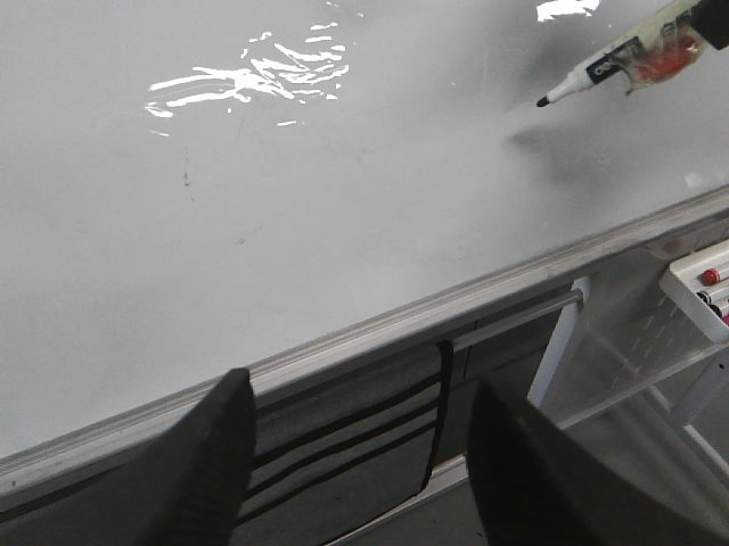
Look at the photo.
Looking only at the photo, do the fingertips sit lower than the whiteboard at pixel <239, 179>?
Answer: yes
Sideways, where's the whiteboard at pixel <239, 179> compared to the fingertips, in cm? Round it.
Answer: 6 to the left
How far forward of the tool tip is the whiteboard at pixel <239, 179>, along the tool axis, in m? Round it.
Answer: 0.19
